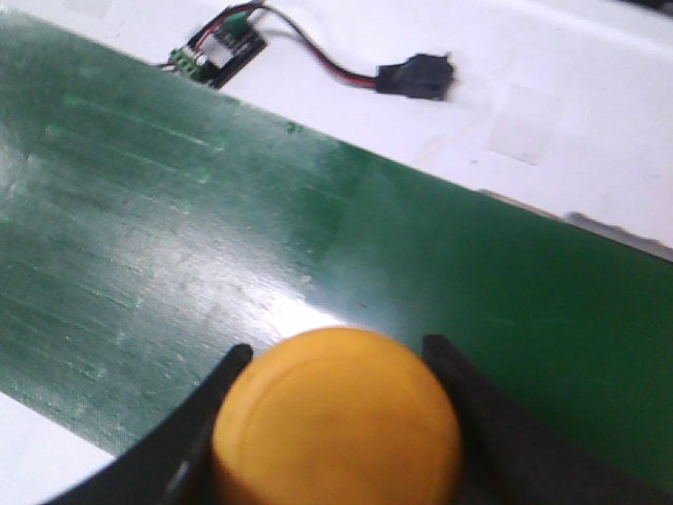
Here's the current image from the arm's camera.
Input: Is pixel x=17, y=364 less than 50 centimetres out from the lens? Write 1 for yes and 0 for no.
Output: 1
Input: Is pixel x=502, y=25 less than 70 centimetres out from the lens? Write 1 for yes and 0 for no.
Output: 1
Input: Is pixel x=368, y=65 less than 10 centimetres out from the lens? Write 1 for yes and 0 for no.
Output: 0
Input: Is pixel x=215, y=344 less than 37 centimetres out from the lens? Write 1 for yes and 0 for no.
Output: 1
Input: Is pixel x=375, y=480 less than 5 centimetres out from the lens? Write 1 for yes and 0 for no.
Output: 0
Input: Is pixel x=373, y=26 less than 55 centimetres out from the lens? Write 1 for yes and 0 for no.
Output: 1
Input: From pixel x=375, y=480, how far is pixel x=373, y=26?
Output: 28.1 centimetres.
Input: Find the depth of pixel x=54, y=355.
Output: 20.5 centimetres.
